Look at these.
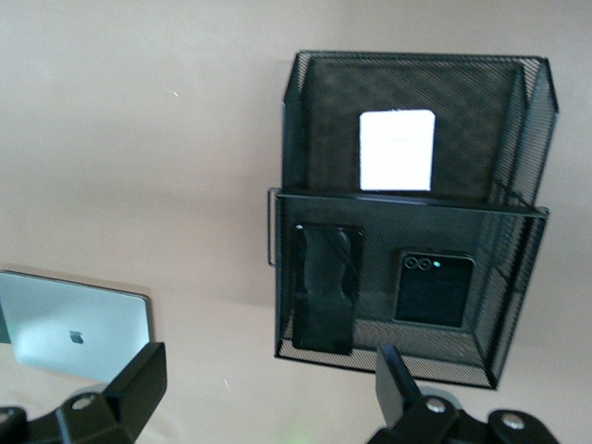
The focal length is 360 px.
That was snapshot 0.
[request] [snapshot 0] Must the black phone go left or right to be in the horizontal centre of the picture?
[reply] Left
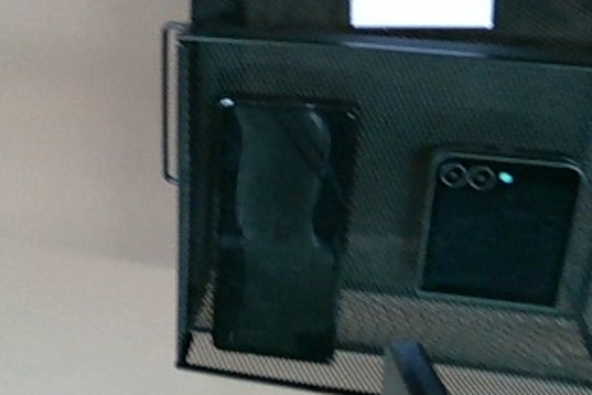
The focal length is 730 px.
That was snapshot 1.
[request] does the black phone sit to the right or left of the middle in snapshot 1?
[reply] Right
